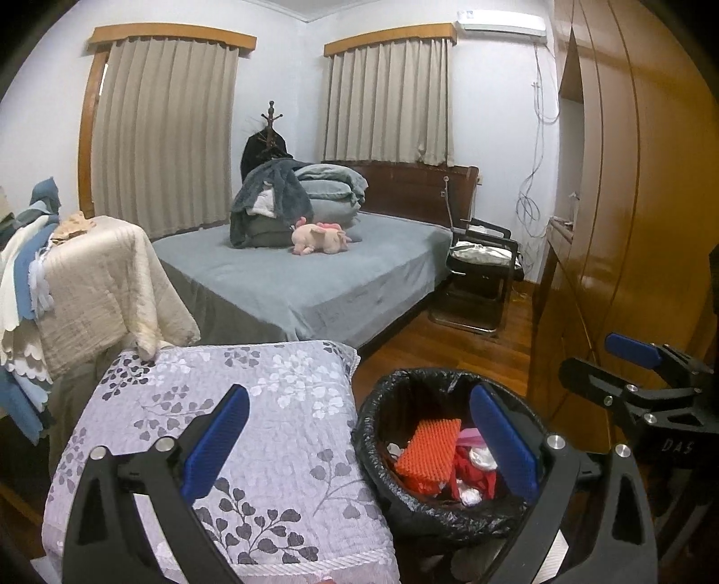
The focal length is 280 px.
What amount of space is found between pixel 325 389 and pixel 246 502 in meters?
0.254

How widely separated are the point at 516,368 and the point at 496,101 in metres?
2.222

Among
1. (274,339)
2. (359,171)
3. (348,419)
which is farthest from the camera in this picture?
(359,171)

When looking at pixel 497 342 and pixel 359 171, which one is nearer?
pixel 497 342

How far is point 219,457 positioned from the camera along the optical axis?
8.3 centimetres

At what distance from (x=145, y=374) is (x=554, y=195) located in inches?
107.20

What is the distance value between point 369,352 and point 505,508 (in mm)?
1154

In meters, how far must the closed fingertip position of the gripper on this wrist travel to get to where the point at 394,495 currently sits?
0.253

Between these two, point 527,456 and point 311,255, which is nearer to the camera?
point 527,456

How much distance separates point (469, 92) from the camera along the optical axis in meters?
1.783

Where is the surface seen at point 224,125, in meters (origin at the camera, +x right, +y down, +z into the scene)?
(-1.343, -1.817, 2.082)

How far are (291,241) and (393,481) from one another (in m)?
1.436

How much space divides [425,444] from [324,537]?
0.265m

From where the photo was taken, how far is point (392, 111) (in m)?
2.152

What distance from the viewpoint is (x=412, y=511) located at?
0.257m

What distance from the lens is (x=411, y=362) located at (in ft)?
4.478

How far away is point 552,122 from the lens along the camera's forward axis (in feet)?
4.943

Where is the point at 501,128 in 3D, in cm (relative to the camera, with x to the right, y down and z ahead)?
(124.2, -155.1, 179.2)

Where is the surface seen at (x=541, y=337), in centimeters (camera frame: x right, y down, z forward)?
(99.9, 16.7, 126.5)

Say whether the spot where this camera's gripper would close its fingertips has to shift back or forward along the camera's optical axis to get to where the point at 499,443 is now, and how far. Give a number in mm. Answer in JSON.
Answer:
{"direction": "back", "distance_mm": 44}

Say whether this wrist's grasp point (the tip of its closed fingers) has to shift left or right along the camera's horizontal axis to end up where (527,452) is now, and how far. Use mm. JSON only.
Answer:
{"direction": "right", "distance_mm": 55}

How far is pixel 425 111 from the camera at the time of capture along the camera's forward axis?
2014mm

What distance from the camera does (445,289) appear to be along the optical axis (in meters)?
2.153

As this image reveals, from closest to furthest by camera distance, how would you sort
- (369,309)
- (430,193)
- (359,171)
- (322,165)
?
(369,309) → (322,165) → (430,193) → (359,171)

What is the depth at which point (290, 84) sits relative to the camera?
2.462m

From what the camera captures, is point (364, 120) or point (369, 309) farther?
point (364, 120)

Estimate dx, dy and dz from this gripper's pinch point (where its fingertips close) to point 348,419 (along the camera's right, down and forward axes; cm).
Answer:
(-1.6, 15.1, 29.6)
